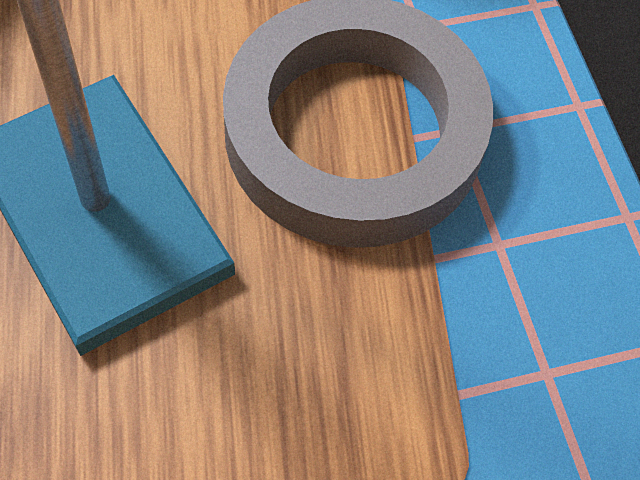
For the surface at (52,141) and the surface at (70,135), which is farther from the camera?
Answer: The surface at (52,141).
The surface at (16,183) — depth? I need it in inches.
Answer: 16.6 in.
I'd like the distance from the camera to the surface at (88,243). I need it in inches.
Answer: 16.2 in.
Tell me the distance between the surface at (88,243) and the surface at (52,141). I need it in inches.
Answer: 2.0 in.
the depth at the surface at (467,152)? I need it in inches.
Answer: 16.9 in.
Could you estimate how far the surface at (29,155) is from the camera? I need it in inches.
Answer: 16.9 in.
